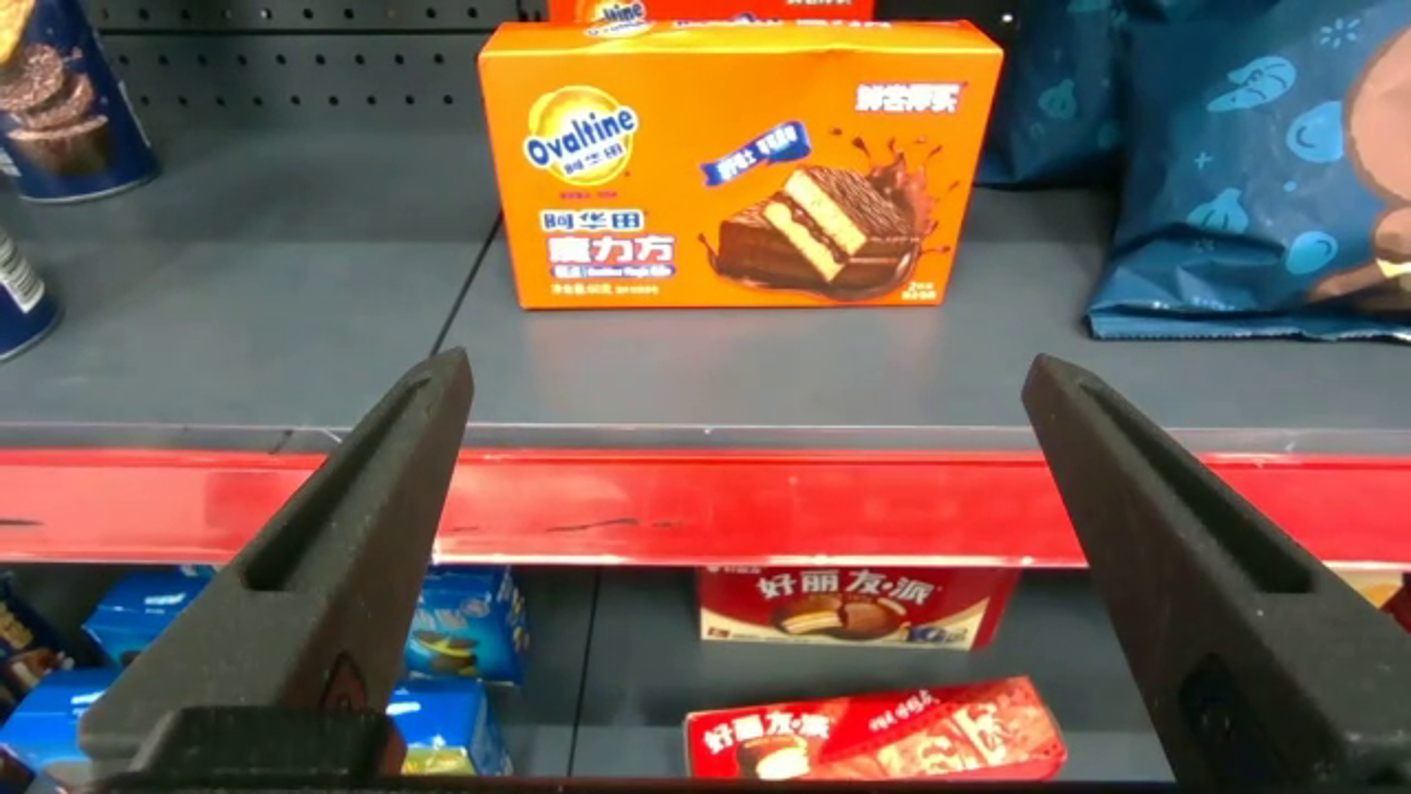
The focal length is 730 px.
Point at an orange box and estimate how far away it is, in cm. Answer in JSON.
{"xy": [739, 164], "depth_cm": 27.4}
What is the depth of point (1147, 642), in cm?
9.0
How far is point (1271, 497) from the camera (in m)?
0.24
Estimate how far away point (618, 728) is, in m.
0.56
